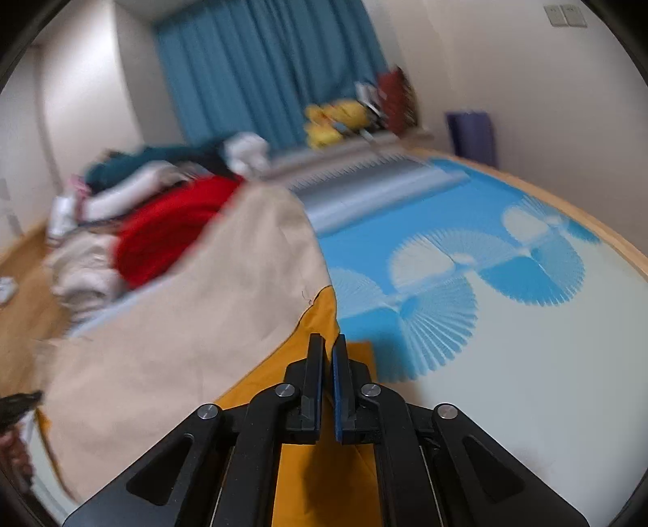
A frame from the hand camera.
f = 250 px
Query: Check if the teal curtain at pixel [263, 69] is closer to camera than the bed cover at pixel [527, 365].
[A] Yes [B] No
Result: B
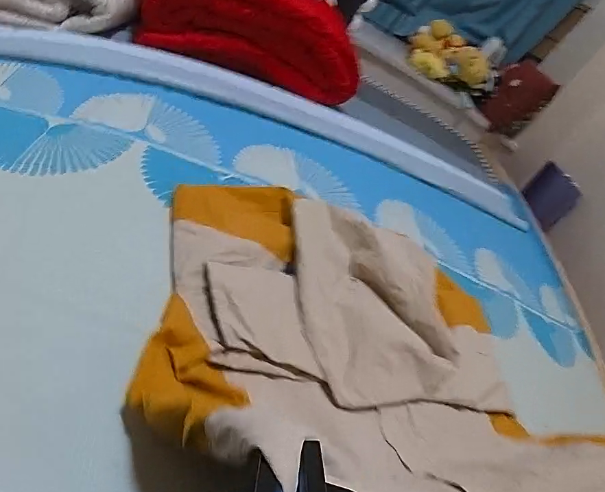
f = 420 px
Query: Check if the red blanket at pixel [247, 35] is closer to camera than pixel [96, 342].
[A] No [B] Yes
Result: A
